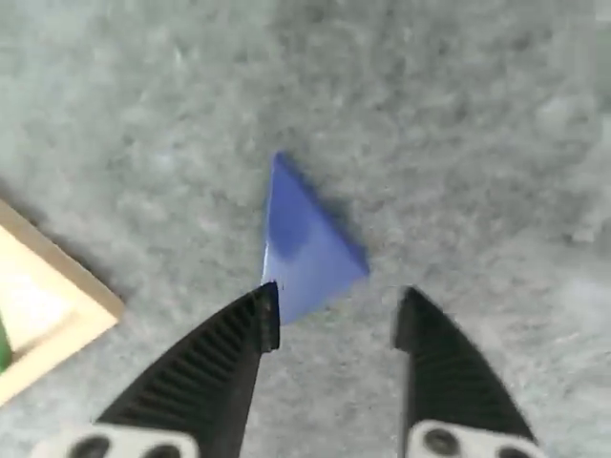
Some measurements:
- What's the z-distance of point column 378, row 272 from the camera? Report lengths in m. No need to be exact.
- Approximately 0.14 metres.
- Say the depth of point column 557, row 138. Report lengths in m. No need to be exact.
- It's about 0.12 metres away.
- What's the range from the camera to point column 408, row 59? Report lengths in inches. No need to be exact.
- Depth: 4 inches.
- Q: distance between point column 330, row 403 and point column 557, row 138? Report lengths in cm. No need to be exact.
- My estimate is 13 centimetres.
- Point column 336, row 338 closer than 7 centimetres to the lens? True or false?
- False.
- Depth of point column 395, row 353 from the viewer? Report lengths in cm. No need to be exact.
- The camera is 16 centimetres from point column 395, row 353.
